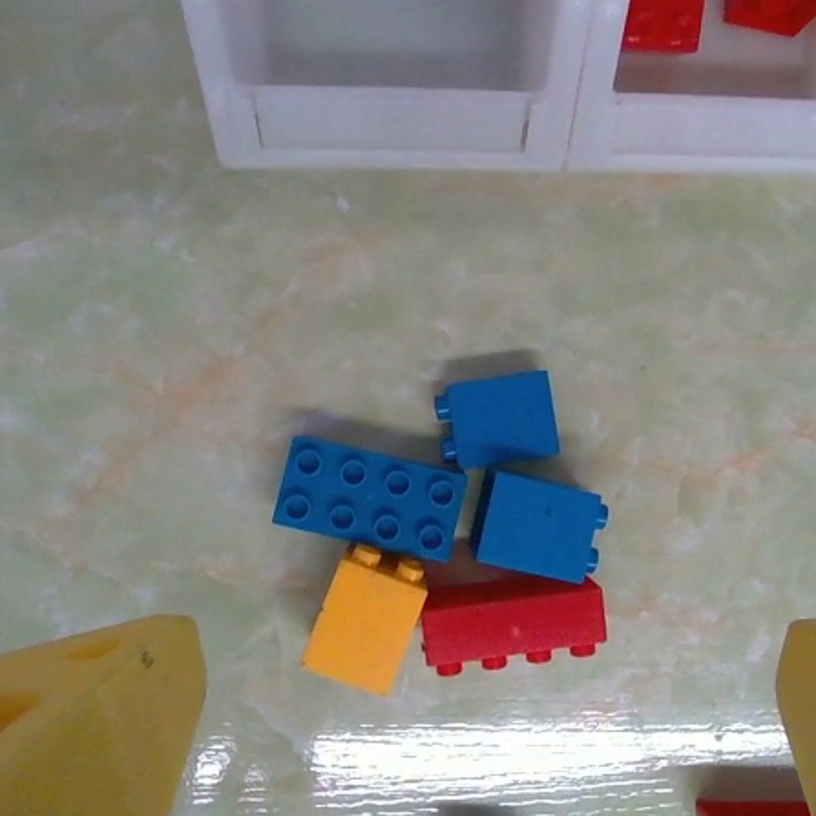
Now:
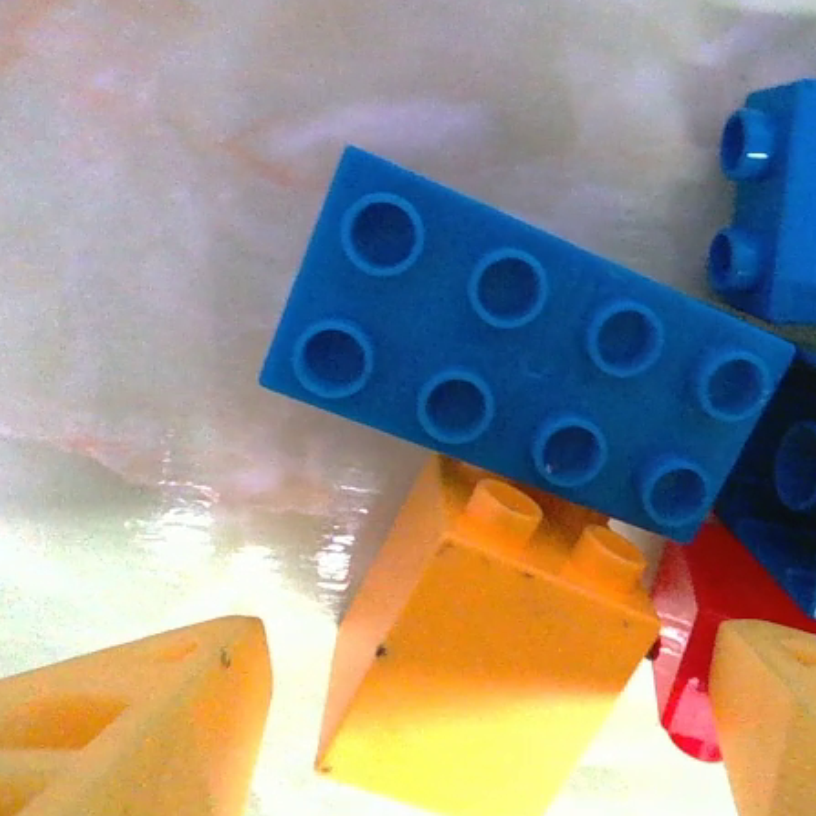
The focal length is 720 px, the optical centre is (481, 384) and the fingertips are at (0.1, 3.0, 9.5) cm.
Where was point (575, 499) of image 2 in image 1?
[394, 547]
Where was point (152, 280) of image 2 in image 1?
[229, 496]
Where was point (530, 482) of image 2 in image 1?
[375, 543]
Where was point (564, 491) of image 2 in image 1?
[389, 544]
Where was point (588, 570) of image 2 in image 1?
[398, 573]
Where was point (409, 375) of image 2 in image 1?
[324, 509]
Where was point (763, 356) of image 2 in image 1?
[453, 482]
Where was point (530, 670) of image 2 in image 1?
[377, 616]
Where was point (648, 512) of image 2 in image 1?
[422, 548]
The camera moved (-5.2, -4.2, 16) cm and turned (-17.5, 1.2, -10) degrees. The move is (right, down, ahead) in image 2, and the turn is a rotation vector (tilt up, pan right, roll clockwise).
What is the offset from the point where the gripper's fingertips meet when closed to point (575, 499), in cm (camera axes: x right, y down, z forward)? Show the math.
Match in image 1: (394, 547)
Lens distortion: small
Corrected for the turn = (394, 547) rotated by (17.5, -1.2, 10) degrees = (373, 307)
Shift in x = 373 - 575 = -202 px
Pixels from centre = 373 - 481 = -108 px
Depth = (focal length × move right - pixels from centre × move ahead) / shift = (720 × (-5.2) - (-108) × 16) / (-202) = (-3744 - (-1728)) / (-202) = -2016 / (-202) = 10.0 cm
Right of the camera = (x - centre x) × depth / focal length = (575 - 481) × 10.0 / 720 = 1.3 cm
Down from the camera = (y - centre y) × depth / focal length = (499 - 384) × 10.0 / 720 = 1.6 cm
Offset = (right, down, depth) - fingertips = (1.3, 1.6, 10.0) - (0.1, 3.0, 9.5) = (1.2, -1.4, 0.5) cm
Would the fingertips close on that exact spot? maybe
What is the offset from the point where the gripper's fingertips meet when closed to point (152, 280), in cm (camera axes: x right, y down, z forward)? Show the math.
Match in image 1: (229, 496)
Lens distortion: too large to triangulate
Estimated depth ≈ 10.4 cm
Right of the camera = (x - centre x) × depth / focal length = (152 - 481) × 10.4 / 720 = -4.8 cm
Down from the camera = (y - centre y) × depth / focal length = (280 - 384) × 10.4 / 720 = -1.5 cm
Offset = (right, down, depth) - fingertips = (-4.8, -1.5, 10.4) - (0.1, 3.0, 9.5) = (-4.9, -4.5, 0.9) cm
Would the fingertips close on that exact spot? no
